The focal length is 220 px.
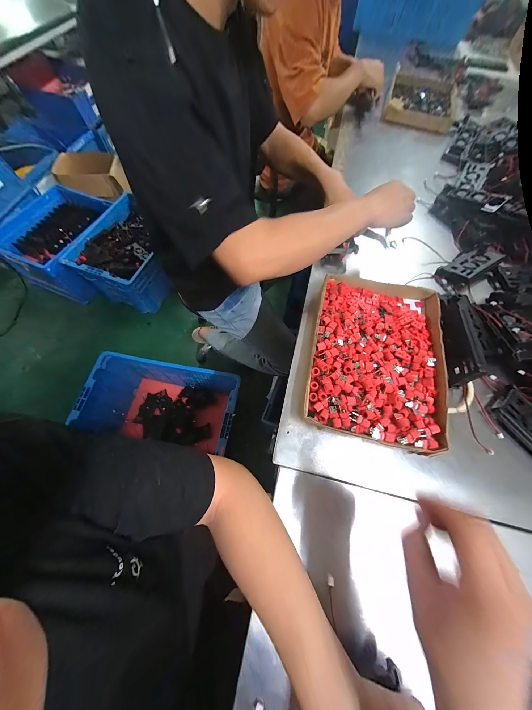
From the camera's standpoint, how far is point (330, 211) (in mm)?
364

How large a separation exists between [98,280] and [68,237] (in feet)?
1.151

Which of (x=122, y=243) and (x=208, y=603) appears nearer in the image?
(x=208, y=603)

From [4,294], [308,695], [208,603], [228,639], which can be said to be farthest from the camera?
[4,294]

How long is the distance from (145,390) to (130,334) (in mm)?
414

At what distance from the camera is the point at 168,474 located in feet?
0.859

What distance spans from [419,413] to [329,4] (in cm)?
118.5

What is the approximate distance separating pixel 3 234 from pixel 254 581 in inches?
76.84

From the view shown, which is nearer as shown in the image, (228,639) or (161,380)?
(228,639)

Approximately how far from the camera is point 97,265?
1100 mm

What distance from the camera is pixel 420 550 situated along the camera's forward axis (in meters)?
0.203

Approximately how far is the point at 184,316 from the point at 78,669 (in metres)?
1.288

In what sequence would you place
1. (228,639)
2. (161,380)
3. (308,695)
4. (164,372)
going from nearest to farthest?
1. (308,695)
2. (228,639)
3. (164,372)
4. (161,380)

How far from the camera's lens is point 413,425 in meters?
0.372

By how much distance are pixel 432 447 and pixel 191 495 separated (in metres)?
0.363

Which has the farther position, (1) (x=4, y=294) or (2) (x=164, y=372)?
(1) (x=4, y=294)

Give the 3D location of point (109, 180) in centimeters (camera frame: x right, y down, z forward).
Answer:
(-98.8, -110.5, 142.0)

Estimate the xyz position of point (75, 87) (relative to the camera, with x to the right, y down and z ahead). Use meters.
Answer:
(-1.316, -1.849, 1.551)

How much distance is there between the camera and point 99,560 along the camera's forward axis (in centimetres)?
20.2

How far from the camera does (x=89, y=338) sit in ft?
4.273

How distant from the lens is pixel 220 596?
15.11 inches

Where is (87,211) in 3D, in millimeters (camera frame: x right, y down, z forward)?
(-1030, -829, 1297)

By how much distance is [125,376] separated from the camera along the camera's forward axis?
105.5 cm
